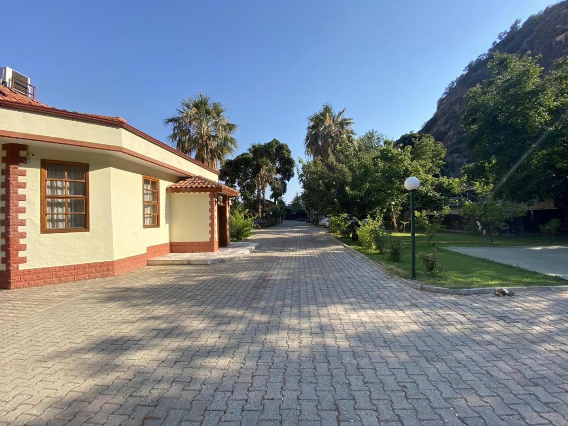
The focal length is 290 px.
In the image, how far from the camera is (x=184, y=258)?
35.1 ft

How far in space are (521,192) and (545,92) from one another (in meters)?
5.44

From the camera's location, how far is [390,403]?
2.64 metres

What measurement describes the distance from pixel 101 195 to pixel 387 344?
821 cm

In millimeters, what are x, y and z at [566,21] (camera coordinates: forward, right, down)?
(46250, 44577, -30229)

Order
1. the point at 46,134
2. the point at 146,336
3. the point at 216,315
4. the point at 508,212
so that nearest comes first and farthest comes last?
the point at 146,336
the point at 216,315
the point at 46,134
the point at 508,212

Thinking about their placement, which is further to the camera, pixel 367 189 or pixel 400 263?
pixel 367 189

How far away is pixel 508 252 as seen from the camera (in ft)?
39.9

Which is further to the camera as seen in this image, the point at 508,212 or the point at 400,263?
the point at 508,212

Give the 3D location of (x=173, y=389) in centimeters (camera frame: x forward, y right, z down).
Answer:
(287, -108, 173)

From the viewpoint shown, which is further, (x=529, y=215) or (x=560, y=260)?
(x=529, y=215)

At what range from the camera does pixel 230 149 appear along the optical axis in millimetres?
20266

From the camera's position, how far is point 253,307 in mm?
5508

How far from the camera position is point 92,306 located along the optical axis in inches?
223

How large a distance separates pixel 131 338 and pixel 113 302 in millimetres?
2181

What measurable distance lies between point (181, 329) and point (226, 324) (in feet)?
2.20

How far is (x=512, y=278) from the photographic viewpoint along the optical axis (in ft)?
23.5

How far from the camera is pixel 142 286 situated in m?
7.34

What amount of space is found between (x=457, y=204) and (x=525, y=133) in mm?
4957

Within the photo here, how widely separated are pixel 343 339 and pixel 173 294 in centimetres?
410

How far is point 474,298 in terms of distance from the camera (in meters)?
5.80

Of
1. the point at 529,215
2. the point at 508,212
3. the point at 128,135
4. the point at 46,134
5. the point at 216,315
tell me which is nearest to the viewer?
the point at 216,315

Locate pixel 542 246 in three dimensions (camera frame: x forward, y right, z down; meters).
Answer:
(14.02, 12.36, 1.60)
